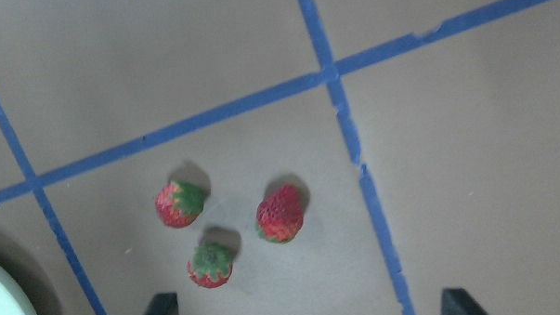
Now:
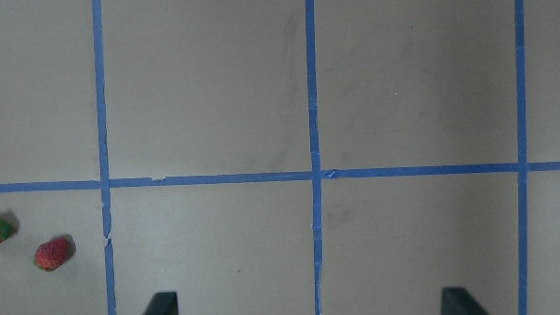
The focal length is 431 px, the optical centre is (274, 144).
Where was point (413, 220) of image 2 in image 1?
out of view
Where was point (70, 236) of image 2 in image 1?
[296, 178]
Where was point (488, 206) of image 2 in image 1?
out of view
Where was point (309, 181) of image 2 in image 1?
out of view
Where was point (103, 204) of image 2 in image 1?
[337, 109]
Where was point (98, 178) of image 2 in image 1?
[317, 67]
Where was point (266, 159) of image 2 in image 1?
out of view
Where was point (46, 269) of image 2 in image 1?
[284, 240]
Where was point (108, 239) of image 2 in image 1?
[361, 165]
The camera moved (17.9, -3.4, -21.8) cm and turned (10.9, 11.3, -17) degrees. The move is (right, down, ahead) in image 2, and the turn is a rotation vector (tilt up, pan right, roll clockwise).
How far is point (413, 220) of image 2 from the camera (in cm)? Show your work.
Same point in image 1: out of view, so can't triangulate
Depth ≈ 49.7 cm
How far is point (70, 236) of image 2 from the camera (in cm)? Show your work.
Same point in image 1: (296, 178)
Lens distortion: small
With the camera's turn undone = (296, 178) rotated by (-10.9, -11.3, 17) degrees = (187, 255)
Disparity in x = 187 - 70 = 117 px
Pixels from centre = 187 - 274 = -87 px
Depth = (focal length · move right - pixels from centre · move ahead) / disparity = (431 · 17.9 - (-87) · (-21.8)) / 117 = (7714.9 - 1896.6) / 117 = 5818.3 / 117 = 49.7 cm
